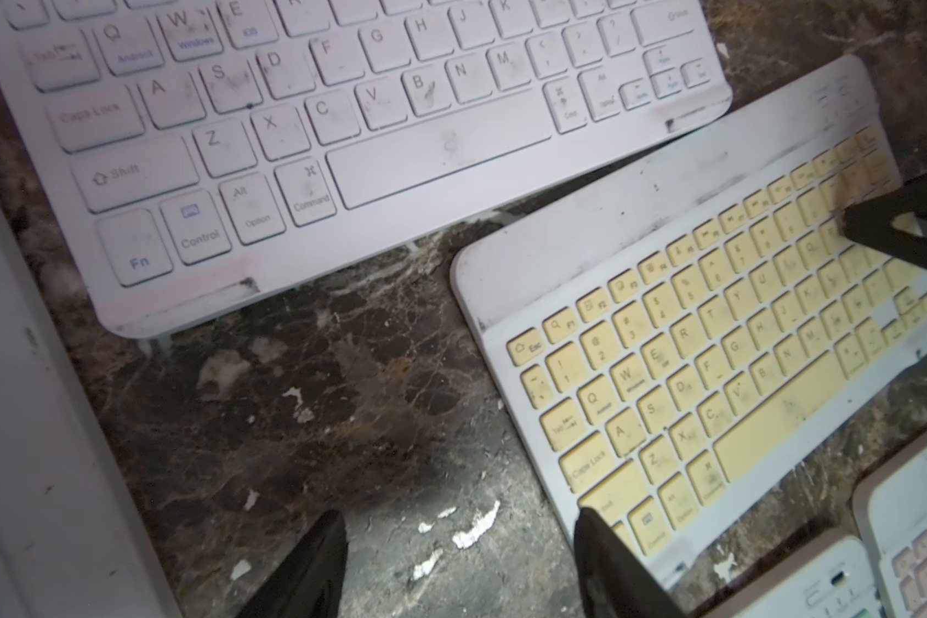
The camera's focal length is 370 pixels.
the white keypad at pixel column 337, row 113 lateral displacement from the gripper axis:
Left by 1.6 inches
fingertip approach offset of the white keypad at pixel column 337, row 113:
3.1 inches
the white keypad at pixel column 337, row 113 height off gripper centerline, wrist view:
Up by 3.5 inches
